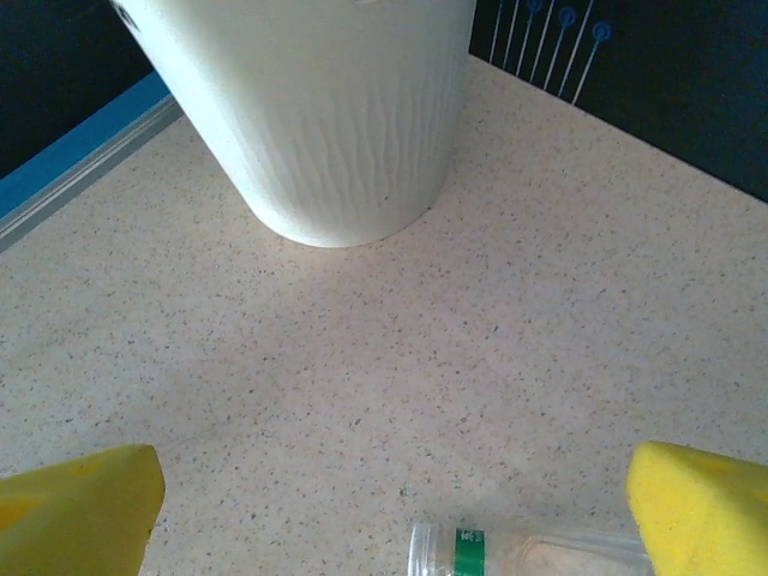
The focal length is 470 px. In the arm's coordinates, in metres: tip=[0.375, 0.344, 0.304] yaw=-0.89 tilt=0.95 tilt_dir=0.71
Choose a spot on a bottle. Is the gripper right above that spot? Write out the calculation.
Bottle: at (444, 551)
Where the gripper would land: (407, 520)
Error right in the picture ~ 0.023 m
Error up in the picture ~ -0.020 m
Picture right, in the arm's axes = (cos(yaw), sin(yaw)) = (cos(-0.89), sin(-0.89)) = (0.629, -0.777)
Picture up, in the arm's axes = (-sin(yaw), cos(yaw)) = (0.777, 0.629)
Move = error right * picture right + error up * picture up = 0.023 * (0.629, -0.777) + (-0.020) * (0.777, 0.629) = (-0.001, -0.030) m
New position = tip + move = (0.375, 0.344) + (-0.001, -0.030) = (0.374, 0.314) m
Length of the move = sqrt((-0.001)**2 + (-0.030)**2) = 0.030 m
Lined up (within 0.02 m)? 0.030 >= 0.02, so no
